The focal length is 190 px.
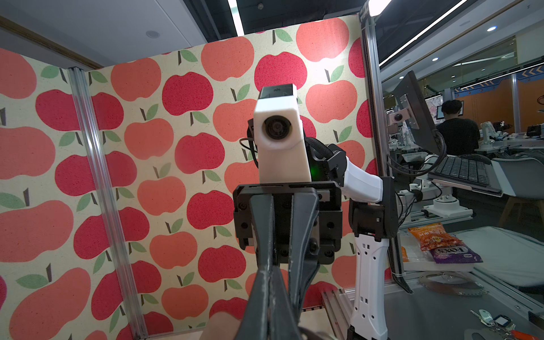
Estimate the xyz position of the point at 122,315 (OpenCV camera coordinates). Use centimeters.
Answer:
(-54.0, 51.6, 70.5)

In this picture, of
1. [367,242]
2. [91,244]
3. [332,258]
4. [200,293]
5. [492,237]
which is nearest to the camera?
[332,258]

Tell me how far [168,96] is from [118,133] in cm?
23.2

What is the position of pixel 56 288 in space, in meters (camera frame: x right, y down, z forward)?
(-0.591, 0.318, 0.531)

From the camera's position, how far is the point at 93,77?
0.689 meters

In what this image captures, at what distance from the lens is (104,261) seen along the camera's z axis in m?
0.673

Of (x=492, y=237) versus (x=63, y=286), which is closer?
(x=63, y=286)

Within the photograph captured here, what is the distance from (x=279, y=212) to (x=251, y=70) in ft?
2.054

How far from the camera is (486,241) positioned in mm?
945

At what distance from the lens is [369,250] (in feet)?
1.432

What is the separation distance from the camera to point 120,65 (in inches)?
26.93

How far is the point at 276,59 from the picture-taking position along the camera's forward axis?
2.223 feet

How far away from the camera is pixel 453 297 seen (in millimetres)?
623

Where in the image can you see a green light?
(316, 171)

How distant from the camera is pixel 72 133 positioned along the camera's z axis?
2.114 feet

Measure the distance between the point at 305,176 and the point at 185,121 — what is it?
0.634 metres

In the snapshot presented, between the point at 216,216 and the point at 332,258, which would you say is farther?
the point at 216,216

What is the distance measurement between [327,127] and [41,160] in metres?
0.895
